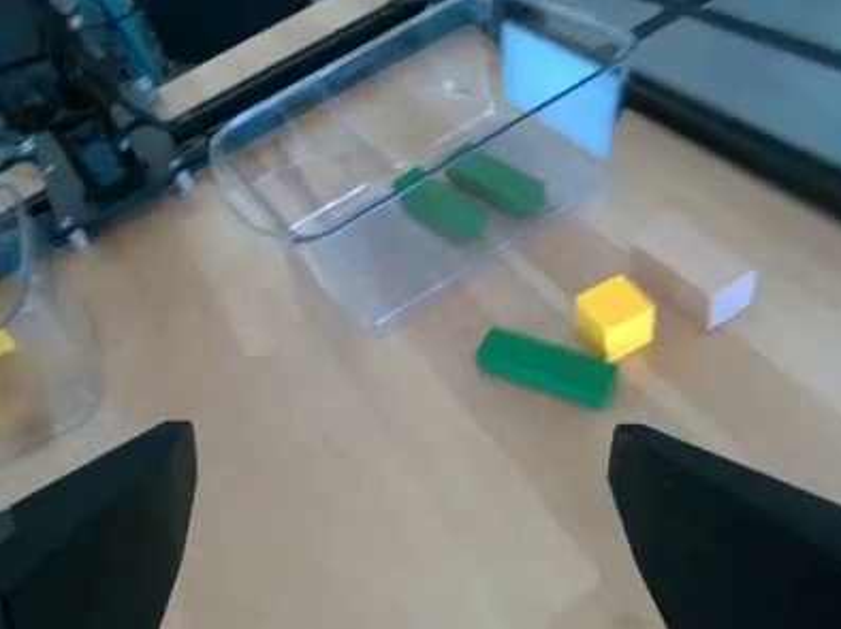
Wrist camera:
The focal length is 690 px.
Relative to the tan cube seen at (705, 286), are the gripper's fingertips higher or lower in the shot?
lower

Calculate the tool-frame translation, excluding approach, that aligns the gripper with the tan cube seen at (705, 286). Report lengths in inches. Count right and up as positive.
[7.3, -1.7]

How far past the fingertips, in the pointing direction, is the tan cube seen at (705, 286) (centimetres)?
25.2

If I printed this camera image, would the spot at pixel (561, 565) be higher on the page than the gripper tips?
no

